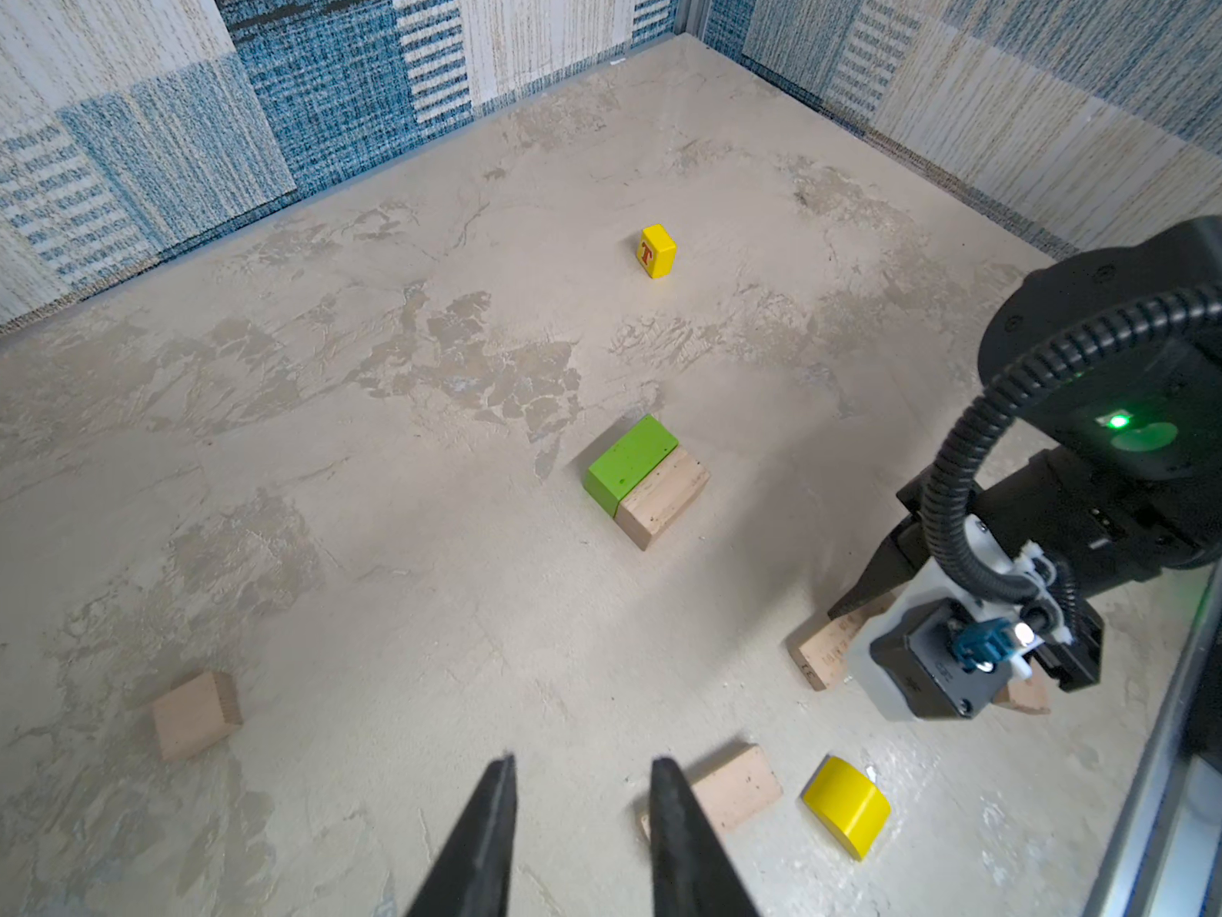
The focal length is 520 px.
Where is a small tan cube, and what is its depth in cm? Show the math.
Pixel: (195, 714)
Endpoints: (178, 686), (211, 744)
Size in pixels = sqrt((211 - 178)**2 + (744 - 686)**2) = 67 px
Real size ~ 3.3 cm
Distance from the camera = focal length * real size / size in pixels = 520 * 3.3 / 67 = 25.6 cm
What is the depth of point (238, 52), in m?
0.409
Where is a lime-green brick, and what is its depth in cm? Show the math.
Pixel: (646, 445)
Endpoints: (594, 498), (661, 426)
Size in pixels = sqrt((661 - 594)**2 + (498 - 426)**2) = 98 px
Real size ~ 6.6 cm
Distance from the camera = focal length * real size / size in pixels = 520 * 6.6 / 98 = 35.0 cm
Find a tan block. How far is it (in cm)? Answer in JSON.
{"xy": [739, 788], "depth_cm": 27.2}
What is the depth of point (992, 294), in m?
0.488
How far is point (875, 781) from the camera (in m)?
0.291
